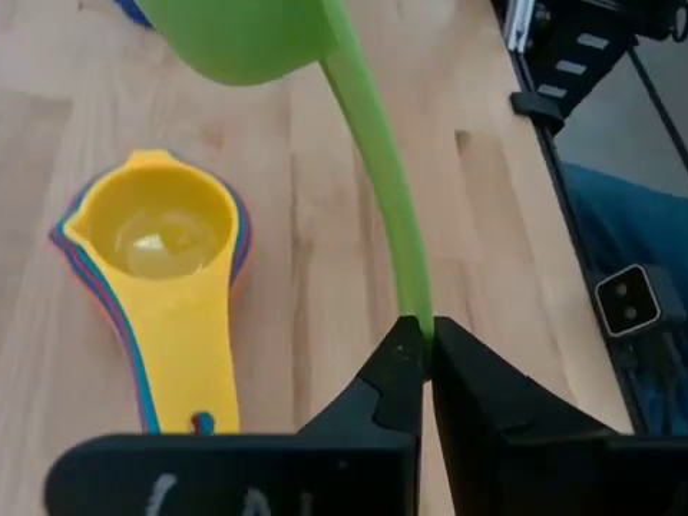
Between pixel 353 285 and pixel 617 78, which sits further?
pixel 617 78

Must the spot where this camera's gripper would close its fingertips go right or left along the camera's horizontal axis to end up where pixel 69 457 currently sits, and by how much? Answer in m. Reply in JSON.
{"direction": "left", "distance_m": 0.040}

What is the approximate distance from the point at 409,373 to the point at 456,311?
239 mm

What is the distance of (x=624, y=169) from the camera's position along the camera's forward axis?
1722 millimetres

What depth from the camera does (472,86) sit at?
429 mm

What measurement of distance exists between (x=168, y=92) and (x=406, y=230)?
11.37 inches

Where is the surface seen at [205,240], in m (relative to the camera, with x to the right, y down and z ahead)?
(-0.066, -0.009, 0.229)

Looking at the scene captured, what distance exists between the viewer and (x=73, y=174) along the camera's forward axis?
0.28 meters

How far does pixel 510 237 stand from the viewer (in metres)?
0.35

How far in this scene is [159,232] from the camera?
229mm

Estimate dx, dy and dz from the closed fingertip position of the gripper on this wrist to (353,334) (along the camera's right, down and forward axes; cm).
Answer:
(-1.2, 2.6, 17.0)

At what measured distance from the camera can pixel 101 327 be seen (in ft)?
0.80

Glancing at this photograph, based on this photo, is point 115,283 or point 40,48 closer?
point 115,283

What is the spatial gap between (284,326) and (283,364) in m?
0.02

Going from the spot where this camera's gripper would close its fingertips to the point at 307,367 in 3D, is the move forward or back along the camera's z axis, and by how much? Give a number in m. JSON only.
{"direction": "forward", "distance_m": 0.153}

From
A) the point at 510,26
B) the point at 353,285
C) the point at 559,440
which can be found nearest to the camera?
the point at 559,440

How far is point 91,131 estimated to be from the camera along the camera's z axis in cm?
29.9

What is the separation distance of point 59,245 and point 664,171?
2.17 m

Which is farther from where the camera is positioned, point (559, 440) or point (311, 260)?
point (311, 260)

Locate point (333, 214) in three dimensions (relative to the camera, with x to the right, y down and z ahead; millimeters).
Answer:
(-7, -29, 316)

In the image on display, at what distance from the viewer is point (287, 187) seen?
1.042 feet

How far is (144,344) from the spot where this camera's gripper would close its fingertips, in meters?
0.13

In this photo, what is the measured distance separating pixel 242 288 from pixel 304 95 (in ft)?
0.56

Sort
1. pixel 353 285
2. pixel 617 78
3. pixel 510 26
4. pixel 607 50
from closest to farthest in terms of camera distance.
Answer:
pixel 353 285, pixel 510 26, pixel 607 50, pixel 617 78

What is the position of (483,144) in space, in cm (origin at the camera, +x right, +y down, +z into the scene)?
(12.1, -9.8, 39.5)

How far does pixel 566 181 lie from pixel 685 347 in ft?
1.22

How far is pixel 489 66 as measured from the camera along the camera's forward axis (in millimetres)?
454
